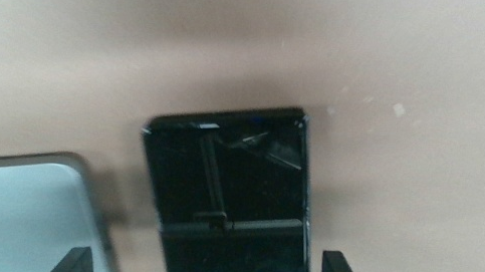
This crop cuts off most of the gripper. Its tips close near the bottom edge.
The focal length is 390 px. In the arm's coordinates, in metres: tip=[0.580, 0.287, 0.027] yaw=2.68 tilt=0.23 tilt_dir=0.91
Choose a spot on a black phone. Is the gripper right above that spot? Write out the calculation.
Black phone: at (230, 228)
Spot straight below the gripper: (215, 232)
Error right in the image ≈ 0.008 m
Error up in the image ≈ 0.003 m
Image right, in the arm's axes = (cos(yaw), sin(yaw)) = (cos(2.68), sin(2.68)) = (-0.895, 0.445)
Image up, in the arm's axes = (-sin(yaw), cos(yaw)) = (-0.445, -0.895)
Move = error right * image right + error up * image up = 0.008 * (-0.895, 0.445) + 0.003 * (-0.445, -0.895) = (-0.008, 0.001) m
Target = tip + move = (0.580, 0.287) + (-0.008, 0.001) = (0.572, 0.288) m
Length of the move = sqrt((-0.008)^2 + 0.001^2) = 0.008 m
Lined up (within 0.02 m)? 0.008 < 0.02, so yes
